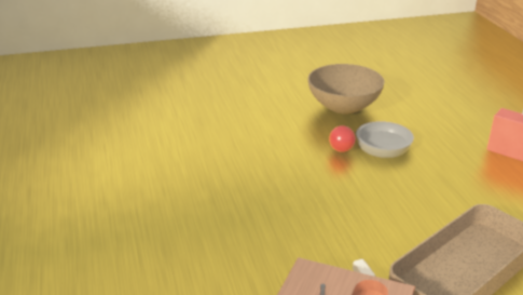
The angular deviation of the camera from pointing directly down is 59°.
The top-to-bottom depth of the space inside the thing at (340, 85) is 4.2 centimeters.
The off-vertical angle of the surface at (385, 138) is 90°.
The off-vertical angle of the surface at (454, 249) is 90°.
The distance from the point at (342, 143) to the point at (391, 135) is 8.6 centimeters.
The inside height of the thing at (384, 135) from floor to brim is 1.0 centimeters.
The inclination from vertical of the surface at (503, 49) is 90°.
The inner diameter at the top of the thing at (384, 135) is 6.6 centimeters.
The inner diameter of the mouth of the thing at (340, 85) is 10.2 centimeters.
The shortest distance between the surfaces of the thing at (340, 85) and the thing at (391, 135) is 3.0 centimeters.
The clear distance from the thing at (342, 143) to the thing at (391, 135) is 0.5 centimeters.
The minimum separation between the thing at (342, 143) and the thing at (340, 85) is 5.2 centimeters.
